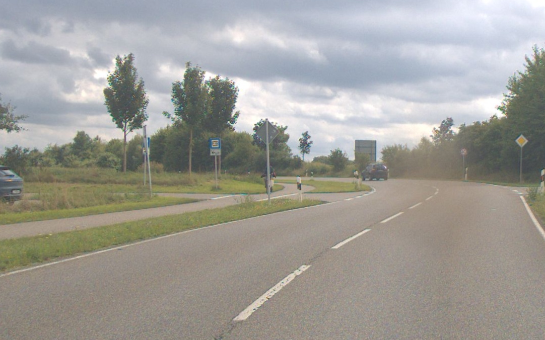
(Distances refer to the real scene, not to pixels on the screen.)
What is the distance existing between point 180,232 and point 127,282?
701 centimetres

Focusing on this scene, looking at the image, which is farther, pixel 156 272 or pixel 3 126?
pixel 3 126

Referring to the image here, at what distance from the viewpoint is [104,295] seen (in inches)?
346

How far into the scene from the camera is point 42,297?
8.89 meters

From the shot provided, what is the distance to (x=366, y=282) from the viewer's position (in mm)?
9792

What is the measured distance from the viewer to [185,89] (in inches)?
1975

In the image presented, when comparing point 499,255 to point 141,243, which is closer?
point 499,255

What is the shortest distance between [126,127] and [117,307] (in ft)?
149

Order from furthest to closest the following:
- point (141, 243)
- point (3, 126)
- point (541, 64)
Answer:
point (541, 64), point (3, 126), point (141, 243)

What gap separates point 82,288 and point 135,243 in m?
5.02

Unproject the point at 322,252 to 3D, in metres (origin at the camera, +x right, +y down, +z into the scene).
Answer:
(0.78, 1.23, 12.75)

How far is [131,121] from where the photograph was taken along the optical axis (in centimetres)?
5281

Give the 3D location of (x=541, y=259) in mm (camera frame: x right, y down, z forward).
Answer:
(4024, 1282, 11950)

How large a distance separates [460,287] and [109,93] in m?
44.3

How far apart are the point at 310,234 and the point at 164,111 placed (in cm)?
3479

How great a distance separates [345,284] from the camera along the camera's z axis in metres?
9.63

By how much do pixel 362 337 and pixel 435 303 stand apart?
6.16ft

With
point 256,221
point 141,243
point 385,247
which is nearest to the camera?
point 385,247

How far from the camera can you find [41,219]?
24.3 metres

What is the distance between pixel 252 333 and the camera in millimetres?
7122

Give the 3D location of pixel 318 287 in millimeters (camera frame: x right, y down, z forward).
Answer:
(524, 1282, 9278)

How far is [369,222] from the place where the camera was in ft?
62.1

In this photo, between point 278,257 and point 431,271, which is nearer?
point 431,271
